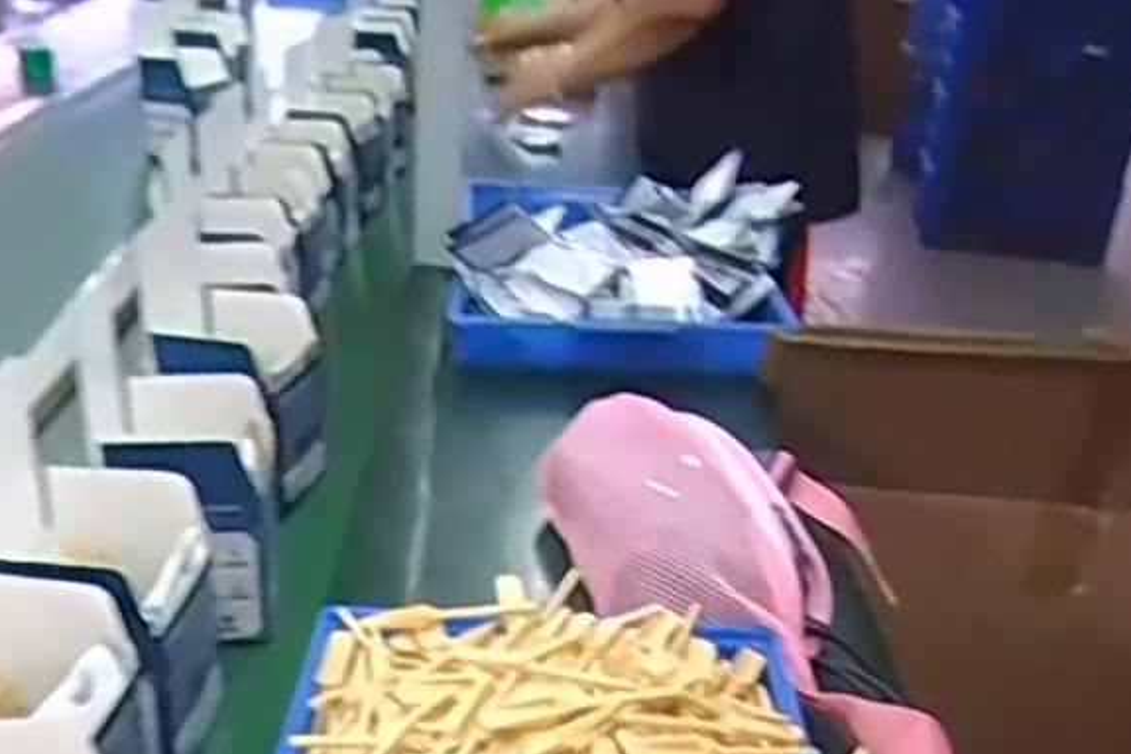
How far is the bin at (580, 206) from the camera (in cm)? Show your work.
Edges: (446, 308), (797, 319)
True span: about 32.1 cm
Span in the image = sqrt((797 - 446)^2 + (319 - 308)^2) = 351 px
Focal length: about 1240 px
Depth = focal length * true span / span in the image = 1240 * 32.1 / 351 = 113.4 cm
